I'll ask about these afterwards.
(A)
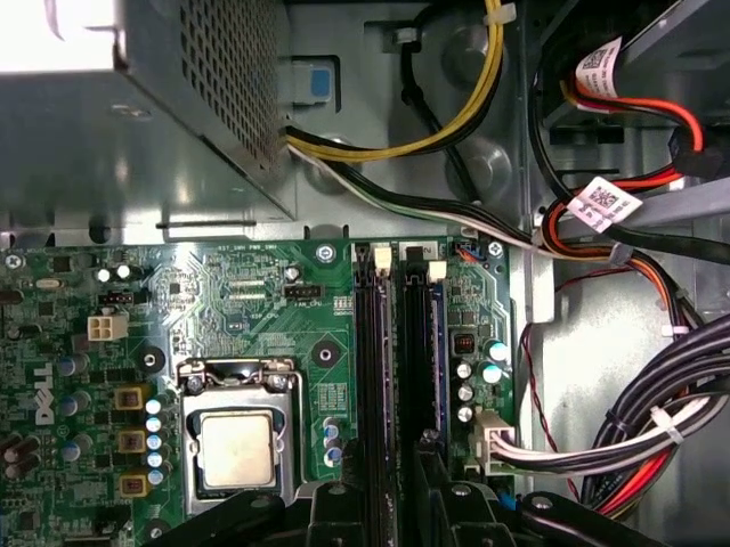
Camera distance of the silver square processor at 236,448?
18.9cm.
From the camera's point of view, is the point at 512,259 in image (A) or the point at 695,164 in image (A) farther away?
The point at 512,259 in image (A).
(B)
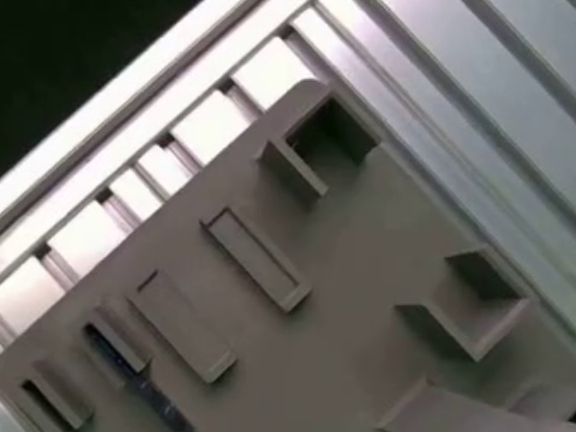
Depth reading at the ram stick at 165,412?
28.9cm.
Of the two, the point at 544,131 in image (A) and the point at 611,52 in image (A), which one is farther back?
The point at 544,131 in image (A).
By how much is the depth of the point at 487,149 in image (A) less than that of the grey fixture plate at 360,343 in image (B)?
11.3cm.
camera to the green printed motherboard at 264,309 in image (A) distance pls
19.4cm.
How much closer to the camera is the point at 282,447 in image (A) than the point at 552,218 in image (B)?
15.7cm.
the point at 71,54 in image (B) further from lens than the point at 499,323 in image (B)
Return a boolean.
True
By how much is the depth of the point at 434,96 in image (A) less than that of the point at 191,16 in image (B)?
12.7cm.
